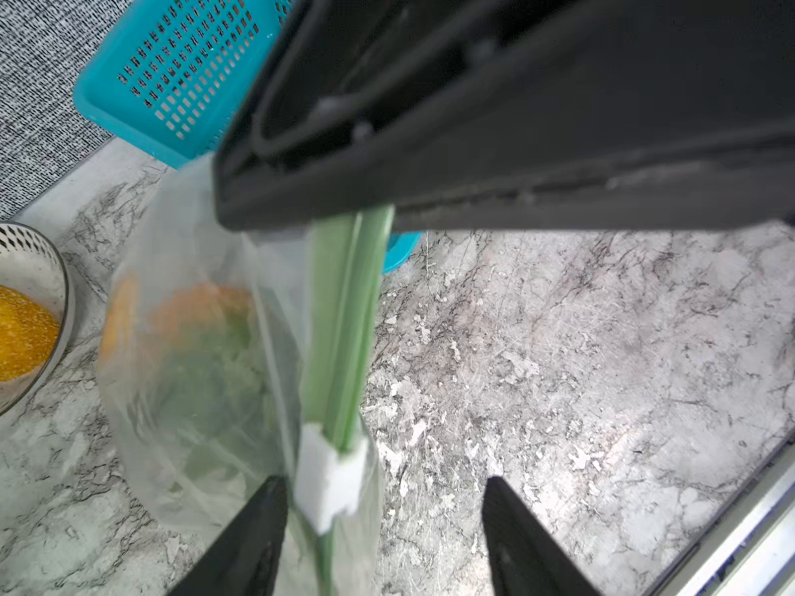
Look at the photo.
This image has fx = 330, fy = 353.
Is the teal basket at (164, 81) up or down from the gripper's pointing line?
Go up.

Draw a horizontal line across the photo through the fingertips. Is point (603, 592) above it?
No.

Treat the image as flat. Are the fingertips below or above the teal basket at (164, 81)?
The fingertips appear below the teal basket at (164, 81) in the image.

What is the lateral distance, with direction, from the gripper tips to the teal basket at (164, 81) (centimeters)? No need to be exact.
It comes to 22 cm left.

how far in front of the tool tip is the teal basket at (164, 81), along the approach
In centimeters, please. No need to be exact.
34 cm forward.

